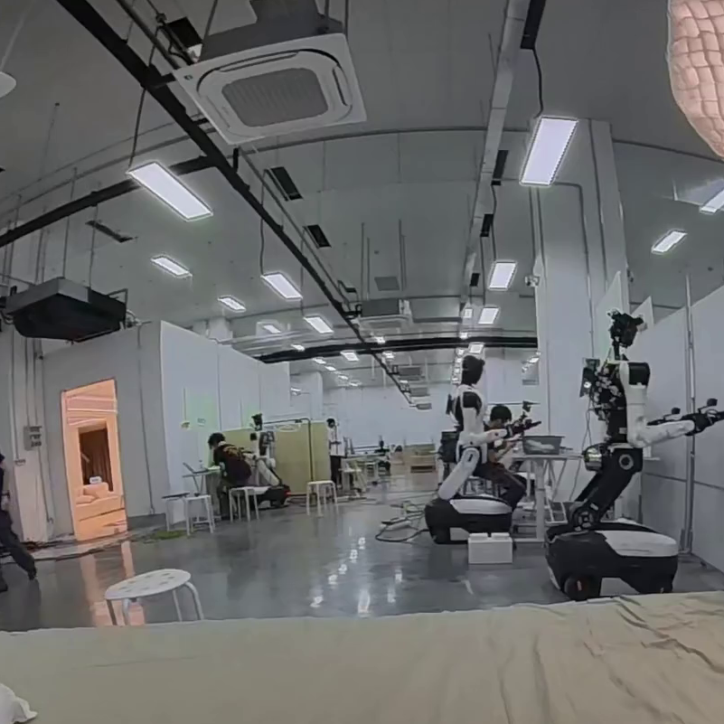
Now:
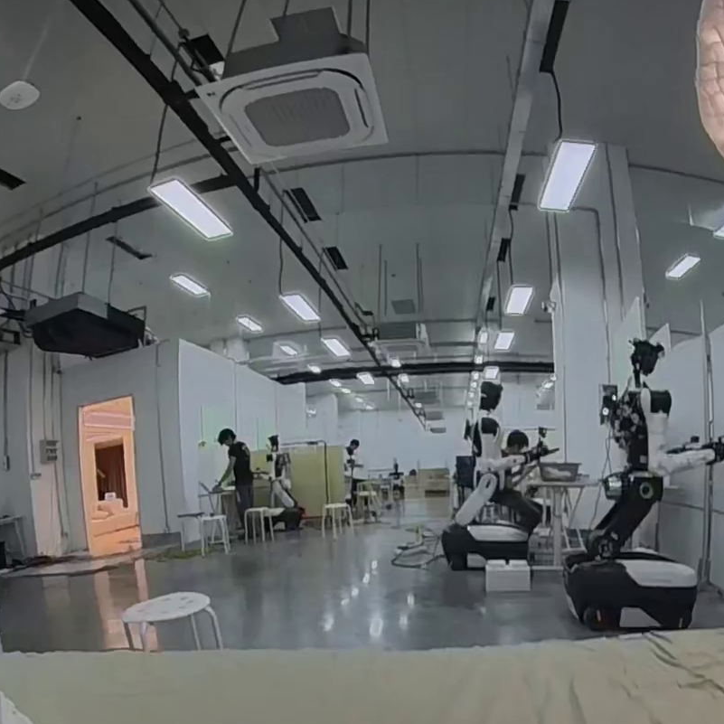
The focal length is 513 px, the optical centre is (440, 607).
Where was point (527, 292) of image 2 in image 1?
[510, 267]
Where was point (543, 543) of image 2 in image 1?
[527, 516]
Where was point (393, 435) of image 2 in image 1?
[378, 412]
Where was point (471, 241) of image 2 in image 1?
[454, 218]
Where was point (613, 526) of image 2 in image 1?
[593, 497]
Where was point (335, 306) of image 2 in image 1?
[318, 284]
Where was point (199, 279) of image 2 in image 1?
[180, 260]
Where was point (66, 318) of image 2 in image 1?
[47, 304]
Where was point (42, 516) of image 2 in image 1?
[27, 502]
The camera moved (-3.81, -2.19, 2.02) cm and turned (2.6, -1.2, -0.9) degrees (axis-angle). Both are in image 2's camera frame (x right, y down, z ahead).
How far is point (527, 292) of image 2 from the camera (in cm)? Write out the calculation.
In image 1: (510, 267)
Lens distortion: too large to triangulate
Depth by eye ≈ 593.0 cm
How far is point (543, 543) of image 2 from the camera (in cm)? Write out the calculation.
In image 1: (527, 516)
Lens distortion: small
Corrected for the turn = (527, 516) rotated by (-2.6, 1.2, 0.9) degrees = (539, 541)
Shift in x = 539 − 543 = -4 px, too small to triangulate
Depth by eye ≈ 453.9 cm
